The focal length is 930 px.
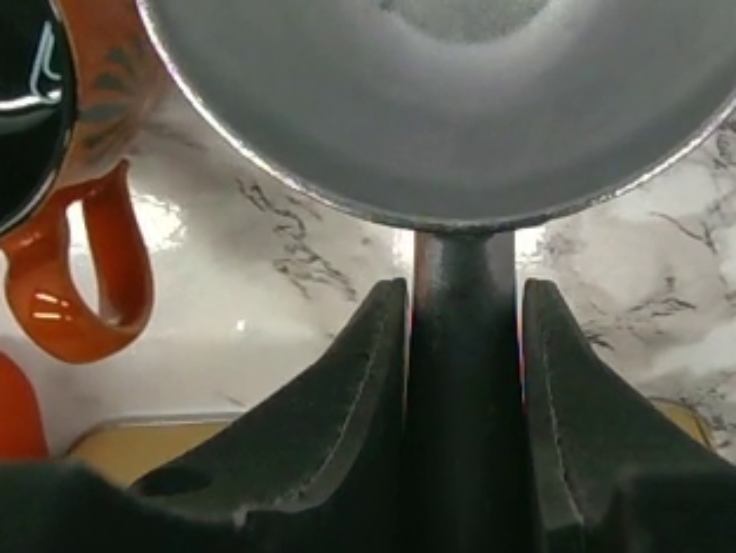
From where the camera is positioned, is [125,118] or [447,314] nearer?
[447,314]

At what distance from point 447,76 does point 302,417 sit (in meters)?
0.055

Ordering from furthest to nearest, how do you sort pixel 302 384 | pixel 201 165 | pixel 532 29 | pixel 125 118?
pixel 201 165 → pixel 125 118 → pixel 532 29 → pixel 302 384

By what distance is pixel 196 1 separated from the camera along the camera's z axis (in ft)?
0.391

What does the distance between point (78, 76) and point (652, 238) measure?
14.5cm

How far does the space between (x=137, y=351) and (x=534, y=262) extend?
10.6 centimetres

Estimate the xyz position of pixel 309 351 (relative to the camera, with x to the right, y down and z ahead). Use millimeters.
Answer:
(-15, 19, 253)

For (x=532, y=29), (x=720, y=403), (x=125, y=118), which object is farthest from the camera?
(x=720, y=403)

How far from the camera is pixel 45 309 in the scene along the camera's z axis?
0.186 metres

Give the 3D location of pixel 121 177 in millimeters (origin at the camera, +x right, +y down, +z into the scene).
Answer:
(-50, -21, 198)

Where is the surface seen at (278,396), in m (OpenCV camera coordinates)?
(-0.009, 0.012, 0.101)

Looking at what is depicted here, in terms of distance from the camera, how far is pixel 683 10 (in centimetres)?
11.8

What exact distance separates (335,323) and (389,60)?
5.09 inches

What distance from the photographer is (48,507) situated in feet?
0.121

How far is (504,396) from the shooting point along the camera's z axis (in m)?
0.100

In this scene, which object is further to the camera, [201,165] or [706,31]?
[201,165]

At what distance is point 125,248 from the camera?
19.8 centimetres

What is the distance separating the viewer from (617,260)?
238mm

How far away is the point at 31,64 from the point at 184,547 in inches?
7.39

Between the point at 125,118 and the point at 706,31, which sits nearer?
the point at 706,31

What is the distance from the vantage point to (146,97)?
7.59 inches

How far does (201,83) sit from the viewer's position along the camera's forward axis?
11.8cm
